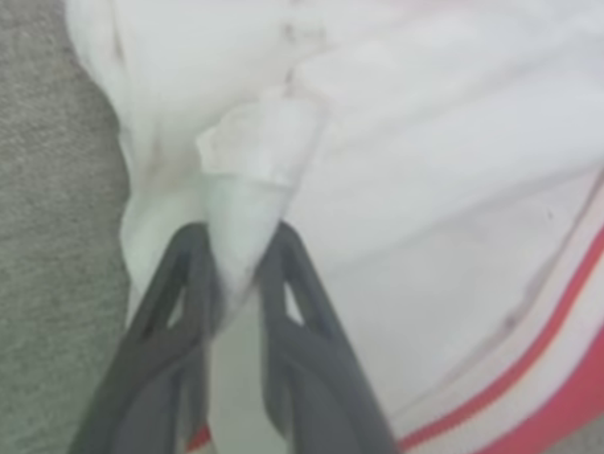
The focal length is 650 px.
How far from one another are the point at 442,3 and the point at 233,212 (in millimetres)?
73

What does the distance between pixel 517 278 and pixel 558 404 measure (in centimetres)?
2.9

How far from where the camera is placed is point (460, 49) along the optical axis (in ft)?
0.43

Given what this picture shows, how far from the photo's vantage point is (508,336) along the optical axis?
14.1cm

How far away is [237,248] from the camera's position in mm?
95

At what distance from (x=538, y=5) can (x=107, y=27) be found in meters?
0.09

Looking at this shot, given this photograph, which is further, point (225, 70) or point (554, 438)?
point (554, 438)

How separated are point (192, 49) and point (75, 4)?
0.080ft

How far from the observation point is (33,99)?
123 millimetres

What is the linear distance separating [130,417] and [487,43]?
10.2 centimetres

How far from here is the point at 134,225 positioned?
0.395 ft

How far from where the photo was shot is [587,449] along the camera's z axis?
0.16 meters

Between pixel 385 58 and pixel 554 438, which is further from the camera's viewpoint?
pixel 554 438

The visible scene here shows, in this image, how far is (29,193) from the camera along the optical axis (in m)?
0.12

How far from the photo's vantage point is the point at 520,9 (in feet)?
0.44

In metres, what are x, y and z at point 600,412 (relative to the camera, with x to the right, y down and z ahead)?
(0.069, 0.043, 0.155)

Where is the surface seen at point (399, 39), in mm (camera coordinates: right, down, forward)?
(20, -37, 128)

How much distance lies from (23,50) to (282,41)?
0.169ft

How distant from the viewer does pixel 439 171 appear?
13.0 centimetres

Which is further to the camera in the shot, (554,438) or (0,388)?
(554,438)

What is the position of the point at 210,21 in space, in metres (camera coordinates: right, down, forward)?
(-0.017, -0.040, 0.122)
